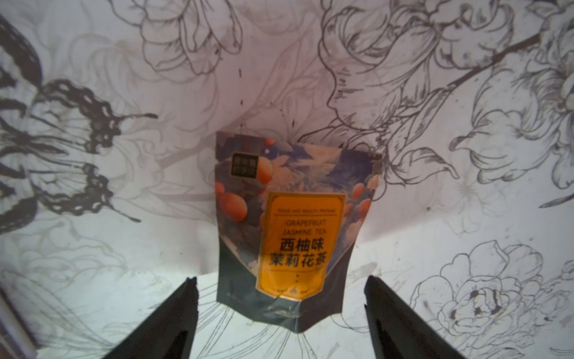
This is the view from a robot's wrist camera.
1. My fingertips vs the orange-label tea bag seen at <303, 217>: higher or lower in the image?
lower
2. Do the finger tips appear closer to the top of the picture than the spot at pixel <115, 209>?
no
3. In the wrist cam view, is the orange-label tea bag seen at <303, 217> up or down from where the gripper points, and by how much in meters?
0.034 up
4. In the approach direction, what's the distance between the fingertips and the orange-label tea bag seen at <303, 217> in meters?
0.008
